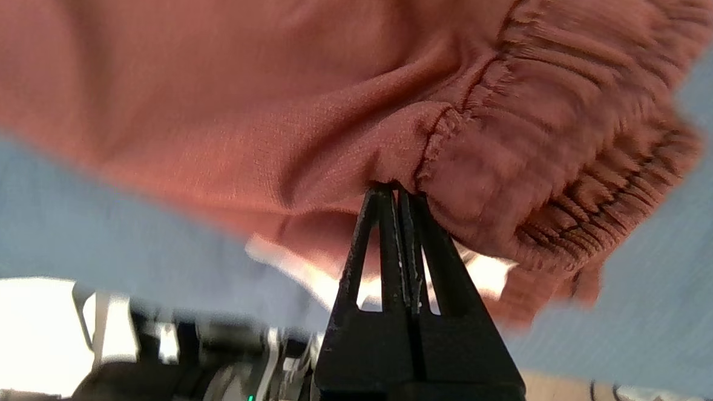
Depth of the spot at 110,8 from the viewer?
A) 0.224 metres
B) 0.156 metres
B
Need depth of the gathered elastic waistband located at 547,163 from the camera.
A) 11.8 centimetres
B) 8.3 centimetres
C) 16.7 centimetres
A
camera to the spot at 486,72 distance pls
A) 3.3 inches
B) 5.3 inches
B
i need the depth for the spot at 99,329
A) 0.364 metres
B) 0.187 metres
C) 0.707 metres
C
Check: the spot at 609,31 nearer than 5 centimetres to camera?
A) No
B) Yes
A
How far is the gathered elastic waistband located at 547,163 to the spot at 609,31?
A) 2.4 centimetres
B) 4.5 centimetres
B
